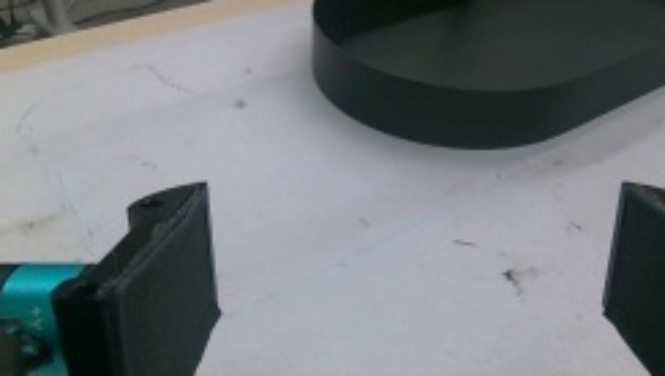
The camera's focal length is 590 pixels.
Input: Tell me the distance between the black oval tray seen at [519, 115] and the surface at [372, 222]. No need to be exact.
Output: Roughly 8 cm.
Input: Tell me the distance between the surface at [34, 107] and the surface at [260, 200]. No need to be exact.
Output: Roughly 13 cm.
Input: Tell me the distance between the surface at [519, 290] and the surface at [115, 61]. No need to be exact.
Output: Roughly 24 cm.
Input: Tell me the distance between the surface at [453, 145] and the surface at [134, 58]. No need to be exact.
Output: Roughly 18 cm.
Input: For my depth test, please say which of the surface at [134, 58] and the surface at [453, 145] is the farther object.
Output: The surface at [134, 58].
